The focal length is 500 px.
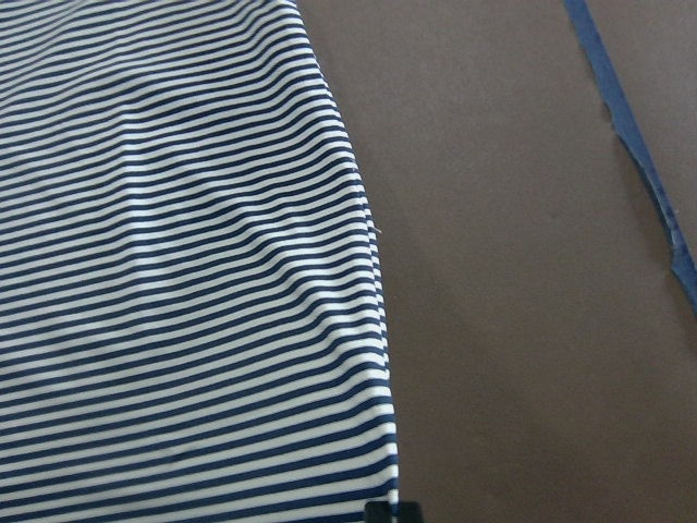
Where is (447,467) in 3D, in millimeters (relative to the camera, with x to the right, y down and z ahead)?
(43, 93, 225)

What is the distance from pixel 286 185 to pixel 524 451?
6.69 inches

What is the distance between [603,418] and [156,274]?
21.9cm

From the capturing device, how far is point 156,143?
0.911ft

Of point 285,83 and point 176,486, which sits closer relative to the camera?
point 176,486

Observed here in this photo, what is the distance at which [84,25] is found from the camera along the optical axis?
0.308m

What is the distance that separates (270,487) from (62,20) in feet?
0.990

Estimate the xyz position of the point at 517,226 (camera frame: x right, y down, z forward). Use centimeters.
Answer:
(8.3, -1.7, 24.9)

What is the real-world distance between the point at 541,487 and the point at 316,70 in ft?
0.766

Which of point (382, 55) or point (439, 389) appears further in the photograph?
point (382, 55)

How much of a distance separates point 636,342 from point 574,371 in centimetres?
3.1

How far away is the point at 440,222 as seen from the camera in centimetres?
25.5

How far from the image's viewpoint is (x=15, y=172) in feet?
0.934

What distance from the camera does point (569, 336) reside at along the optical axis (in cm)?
23.2

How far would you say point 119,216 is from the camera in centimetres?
26.3

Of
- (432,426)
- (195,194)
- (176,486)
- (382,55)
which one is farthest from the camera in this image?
(382,55)

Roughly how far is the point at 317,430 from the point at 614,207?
0.575ft

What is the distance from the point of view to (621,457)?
0.217 m

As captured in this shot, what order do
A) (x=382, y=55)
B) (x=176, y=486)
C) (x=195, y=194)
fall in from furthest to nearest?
(x=382, y=55) → (x=195, y=194) → (x=176, y=486)

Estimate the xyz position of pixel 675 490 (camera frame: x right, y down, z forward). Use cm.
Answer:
(13.7, 9.7, 21.1)

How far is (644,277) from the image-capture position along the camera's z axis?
9.22 inches

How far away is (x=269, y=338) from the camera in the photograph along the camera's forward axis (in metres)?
0.227

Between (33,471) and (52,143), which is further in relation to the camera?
(52,143)
